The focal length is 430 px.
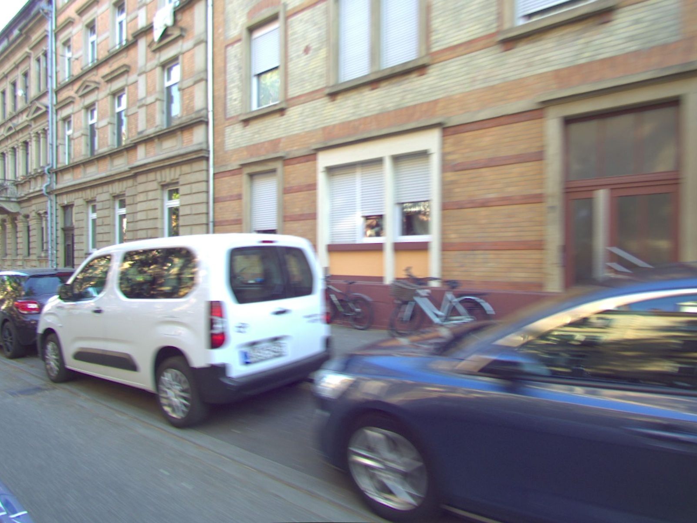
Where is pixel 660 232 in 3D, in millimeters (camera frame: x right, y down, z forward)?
(4388, -391, 6356)

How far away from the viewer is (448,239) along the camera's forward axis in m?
7.98

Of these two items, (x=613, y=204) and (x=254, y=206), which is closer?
(x=613, y=204)

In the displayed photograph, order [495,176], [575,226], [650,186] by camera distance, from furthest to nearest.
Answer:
[495,176] → [575,226] → [650,186]

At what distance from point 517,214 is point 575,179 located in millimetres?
966

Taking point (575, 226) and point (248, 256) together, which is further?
point (575, 226)

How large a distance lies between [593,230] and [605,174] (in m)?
0.83

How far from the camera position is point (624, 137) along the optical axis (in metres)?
6.59

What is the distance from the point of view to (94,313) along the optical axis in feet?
15.5

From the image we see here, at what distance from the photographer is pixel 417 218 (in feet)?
29.8

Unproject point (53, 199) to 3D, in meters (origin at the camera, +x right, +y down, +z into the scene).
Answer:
(-13.34, -2.72, 19.03)

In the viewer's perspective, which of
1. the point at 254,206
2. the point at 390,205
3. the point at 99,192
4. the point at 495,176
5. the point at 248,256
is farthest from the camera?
the point at 99,192

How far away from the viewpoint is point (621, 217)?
6.64 meters

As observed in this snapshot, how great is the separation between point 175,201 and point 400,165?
30.7 ft

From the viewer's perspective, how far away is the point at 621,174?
21.7ft

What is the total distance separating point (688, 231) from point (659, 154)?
1160 millimetres

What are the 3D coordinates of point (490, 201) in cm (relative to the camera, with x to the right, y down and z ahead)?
(242, -100, 757)

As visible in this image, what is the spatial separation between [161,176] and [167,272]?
10559 mm

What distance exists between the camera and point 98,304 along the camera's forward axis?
4685mm

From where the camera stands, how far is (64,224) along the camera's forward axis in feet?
62.7

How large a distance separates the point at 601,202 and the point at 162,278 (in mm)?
6280

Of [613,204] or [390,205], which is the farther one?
[390,205]

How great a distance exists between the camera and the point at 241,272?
3.95 m
